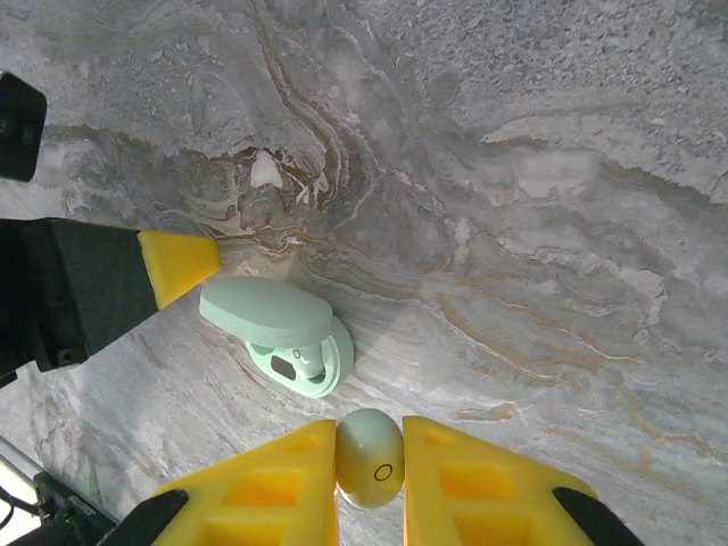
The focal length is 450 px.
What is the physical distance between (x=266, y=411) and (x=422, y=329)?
116 millimetres

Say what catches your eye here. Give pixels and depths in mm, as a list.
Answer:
- charging case (332,362): 190 mm

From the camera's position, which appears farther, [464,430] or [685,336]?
[464,430]

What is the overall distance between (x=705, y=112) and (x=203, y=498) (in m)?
0.151

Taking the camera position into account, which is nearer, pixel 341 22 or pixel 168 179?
pixel 341 22

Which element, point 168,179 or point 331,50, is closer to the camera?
point 331,50

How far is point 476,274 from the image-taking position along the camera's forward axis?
166mm

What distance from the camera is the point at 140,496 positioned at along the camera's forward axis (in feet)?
1.165

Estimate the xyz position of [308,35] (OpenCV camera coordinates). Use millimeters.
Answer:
(-24, -102, 189)

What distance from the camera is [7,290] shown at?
172 millimetres

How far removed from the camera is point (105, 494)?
393 millimetres

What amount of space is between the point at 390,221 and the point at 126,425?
294 mm

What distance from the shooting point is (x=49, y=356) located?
0.610 ft

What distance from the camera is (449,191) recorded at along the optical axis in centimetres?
16.6

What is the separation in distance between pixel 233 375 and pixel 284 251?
3.51 inches

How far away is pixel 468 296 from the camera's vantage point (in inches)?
6.65

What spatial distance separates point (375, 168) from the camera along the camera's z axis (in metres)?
0.182

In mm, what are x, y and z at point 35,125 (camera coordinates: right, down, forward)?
(-155, -70, 207)
